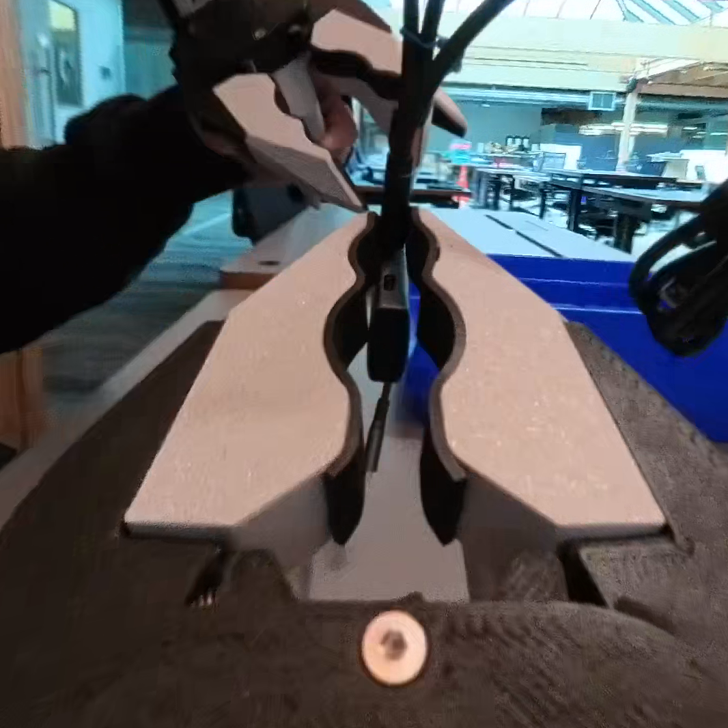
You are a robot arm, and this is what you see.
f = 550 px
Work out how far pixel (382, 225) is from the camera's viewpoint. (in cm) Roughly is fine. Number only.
13
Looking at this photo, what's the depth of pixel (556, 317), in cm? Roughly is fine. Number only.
9
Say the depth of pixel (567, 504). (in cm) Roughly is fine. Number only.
7
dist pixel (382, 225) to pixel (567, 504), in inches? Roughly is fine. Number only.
3
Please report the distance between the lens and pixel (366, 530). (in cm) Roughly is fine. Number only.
33
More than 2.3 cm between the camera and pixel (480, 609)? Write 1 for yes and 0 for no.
1
